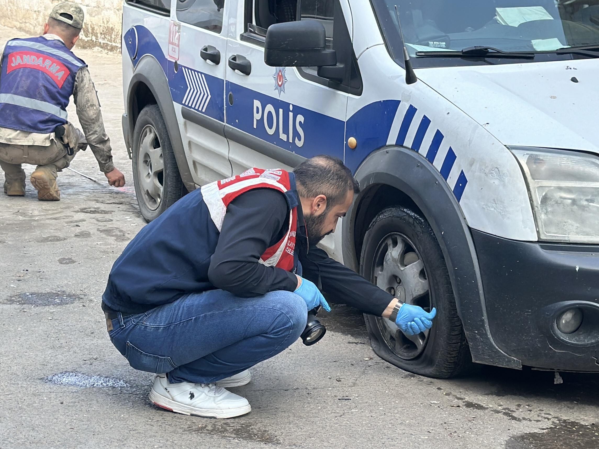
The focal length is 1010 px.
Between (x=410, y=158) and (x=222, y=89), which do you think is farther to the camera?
(x=222, y=89)

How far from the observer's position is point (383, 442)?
317 centimetres

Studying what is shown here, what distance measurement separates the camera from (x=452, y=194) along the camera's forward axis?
11.0 feet

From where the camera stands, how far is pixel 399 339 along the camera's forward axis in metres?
3.83

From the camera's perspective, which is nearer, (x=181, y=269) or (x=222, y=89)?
(x=181, y=269)

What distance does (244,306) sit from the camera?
10.6 ft

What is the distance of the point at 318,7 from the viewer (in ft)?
13.8

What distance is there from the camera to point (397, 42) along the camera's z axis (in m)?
3.75

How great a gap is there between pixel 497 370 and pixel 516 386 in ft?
0.52

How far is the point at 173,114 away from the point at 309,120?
5.33 feet

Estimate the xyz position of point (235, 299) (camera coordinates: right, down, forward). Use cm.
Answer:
(-20, 24, 324)

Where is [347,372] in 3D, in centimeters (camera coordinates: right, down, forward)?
(18, 56, 382)

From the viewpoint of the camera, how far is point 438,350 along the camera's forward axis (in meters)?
3.57

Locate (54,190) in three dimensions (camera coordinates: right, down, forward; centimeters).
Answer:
(-160, -23, 672)

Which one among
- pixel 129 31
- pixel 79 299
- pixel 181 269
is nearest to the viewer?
pixel 181 269

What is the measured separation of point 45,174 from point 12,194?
379 millimetres

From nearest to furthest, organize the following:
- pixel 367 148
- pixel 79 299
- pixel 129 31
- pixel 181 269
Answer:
1. pixel 181 269
2. pixel 367 148
3. pixel 79 299
4. pixel 129 31

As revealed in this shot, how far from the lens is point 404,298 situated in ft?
12.2

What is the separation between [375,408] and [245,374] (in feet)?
1.70

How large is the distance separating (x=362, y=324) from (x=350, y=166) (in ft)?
2.72

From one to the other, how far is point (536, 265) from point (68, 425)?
158 cm

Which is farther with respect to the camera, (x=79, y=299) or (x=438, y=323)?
(x=79, y=299)

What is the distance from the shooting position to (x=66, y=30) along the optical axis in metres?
6.61
